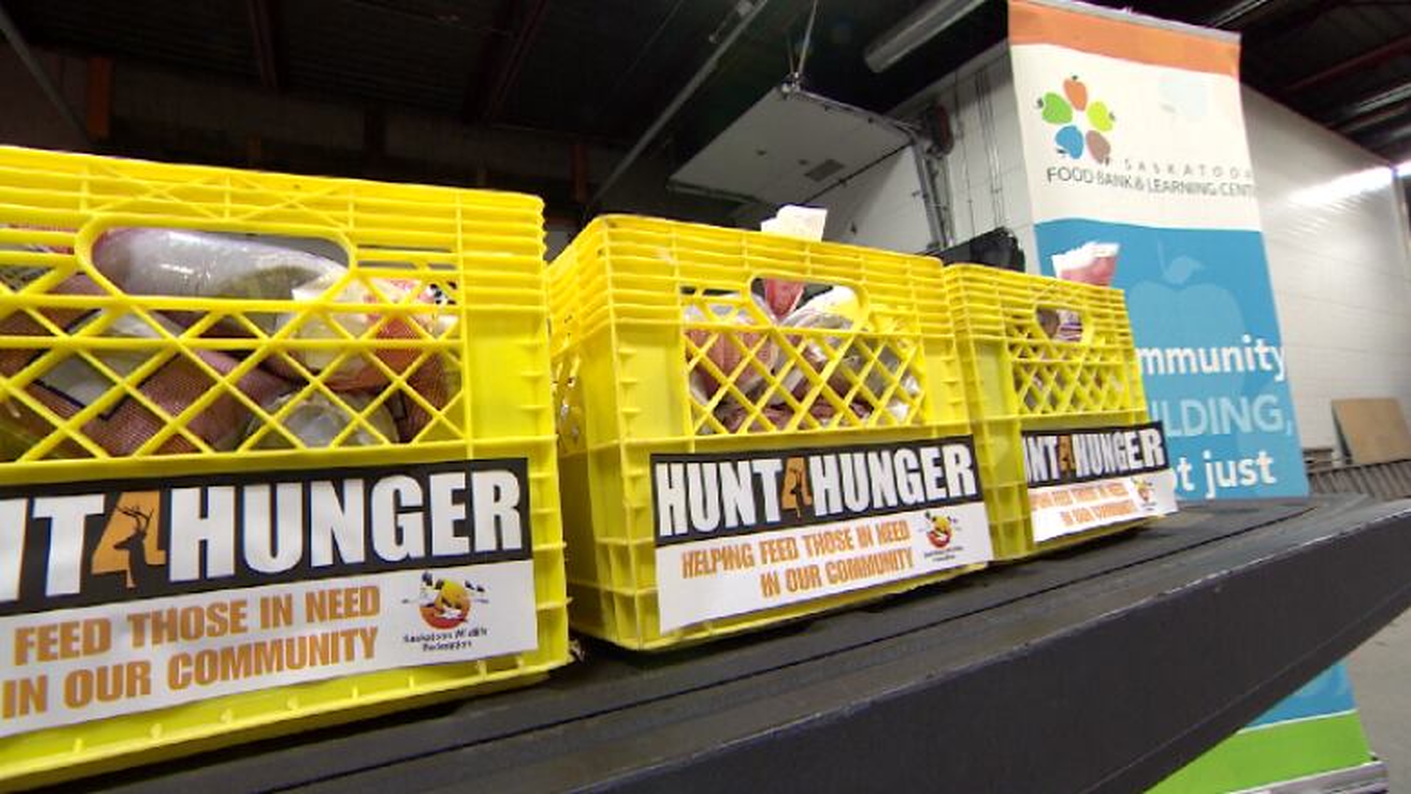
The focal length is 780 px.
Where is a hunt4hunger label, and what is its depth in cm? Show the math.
Position in the image: (811, 525)
Opposite edges: (659, 547), (981, 500)
Apparent size = sqrt((981 - 659)^2 + (547 - 500)^2) = 325 px
Actual size: about 25.4 cm
Distance = focal length * actual size / apparent size = 780 * 25.4 / 325 = 61.0 cm
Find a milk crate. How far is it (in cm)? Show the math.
Position in the image: (751, 429)
Opposite edges: (552, 349), (986, 527)
Apparent size = sqrt((986 - 552)^2 + (527 - 349)^2) = 469 px
Actual size: about 36.8 cm
Distance = focal length * actual size / apparent size = 780 * 36.8 / 469 = 61.2 cm
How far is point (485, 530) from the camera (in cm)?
49.3
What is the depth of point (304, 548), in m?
0.45
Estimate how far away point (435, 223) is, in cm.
52.0
